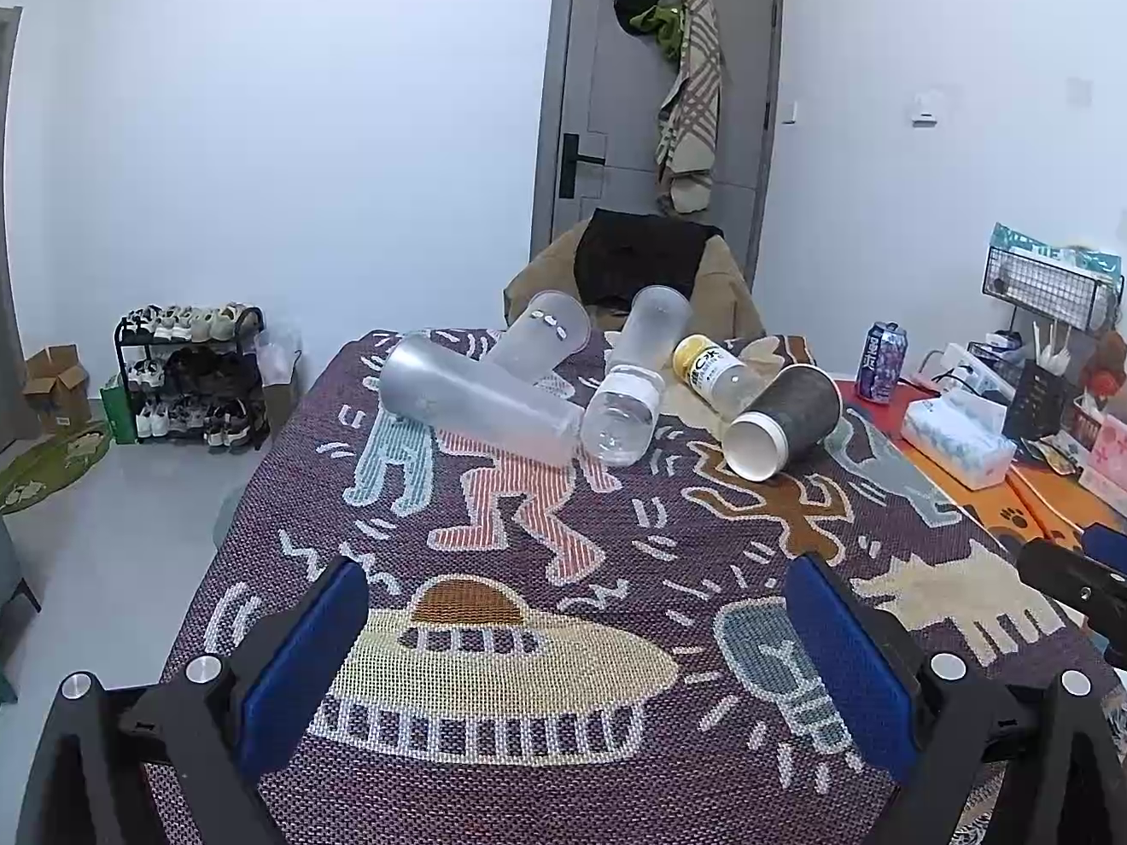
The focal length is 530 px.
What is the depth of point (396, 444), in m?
0.471
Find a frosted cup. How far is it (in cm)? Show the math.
Position in the image: (429, 383)
Endpoints: (469, 436), (493, 364)
Span in pixels = √((493 − 469)² + (436 − 364)²) = 76 px
Real span ≈ 7.0 cm
Depth = focal length × real span ÷ span in pixels = 530 × 7.0 ÷ 76 = 48.8 cm
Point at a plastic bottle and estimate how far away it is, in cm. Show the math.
Position in the image: (704, 368)
Endpoints: (698, 394), (730, 354)
Span in pixels = √((730 − 698)² + (394 − 354)²) = 51 px
Real span ≈ 5.9 cm
Depth = focal length × real span ÷ span in pixels = 530 × 5.9 ÷ 51 = 61.3 cm
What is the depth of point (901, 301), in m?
1.186
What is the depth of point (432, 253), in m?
1.770
